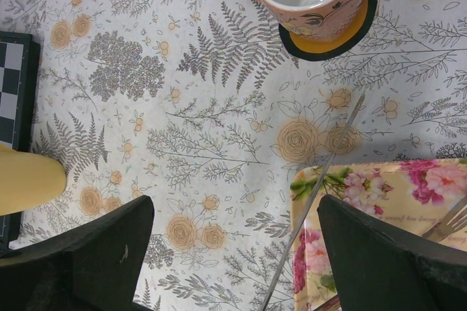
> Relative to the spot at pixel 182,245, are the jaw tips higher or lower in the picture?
higher
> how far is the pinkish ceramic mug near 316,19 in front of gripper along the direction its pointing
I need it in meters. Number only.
0.122
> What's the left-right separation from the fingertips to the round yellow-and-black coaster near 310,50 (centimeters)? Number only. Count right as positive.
7.2
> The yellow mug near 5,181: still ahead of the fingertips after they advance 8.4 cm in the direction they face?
yes
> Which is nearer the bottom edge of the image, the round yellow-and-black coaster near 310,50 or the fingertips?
the fingertips
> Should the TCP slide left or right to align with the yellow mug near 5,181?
left
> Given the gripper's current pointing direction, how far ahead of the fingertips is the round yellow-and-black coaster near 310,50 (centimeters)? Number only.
18.5
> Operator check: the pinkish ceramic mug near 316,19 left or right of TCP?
right
